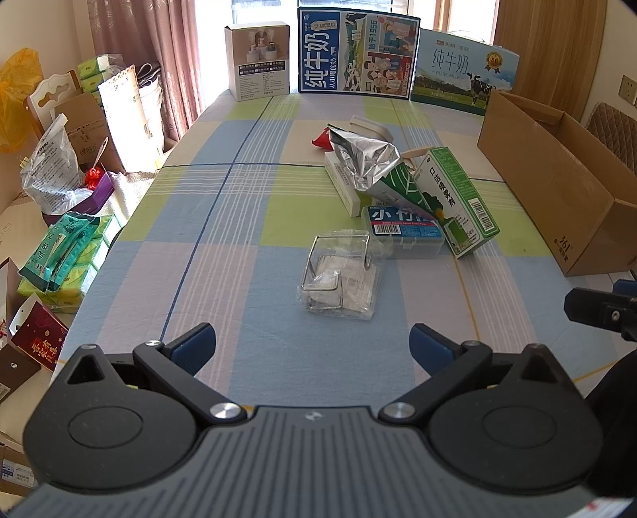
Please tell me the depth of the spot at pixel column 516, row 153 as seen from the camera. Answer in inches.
15 inches
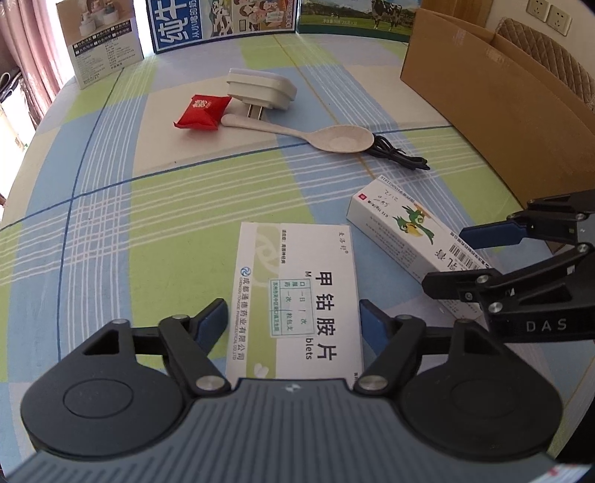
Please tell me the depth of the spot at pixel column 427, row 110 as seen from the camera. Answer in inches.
13 inches
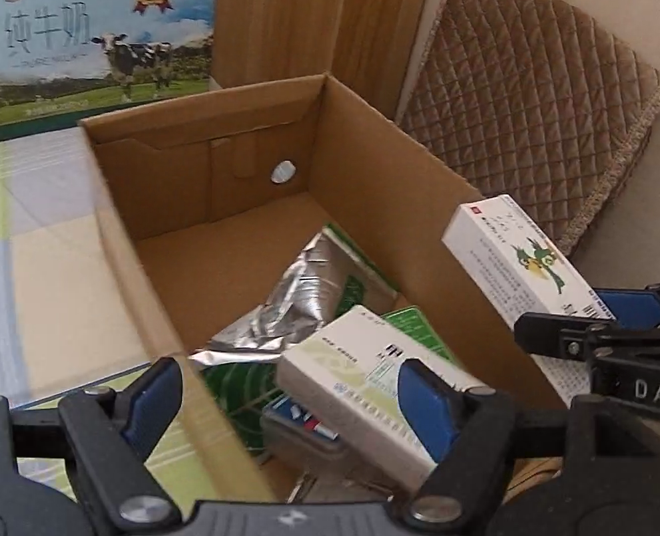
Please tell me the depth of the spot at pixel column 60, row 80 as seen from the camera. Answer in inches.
18 inches
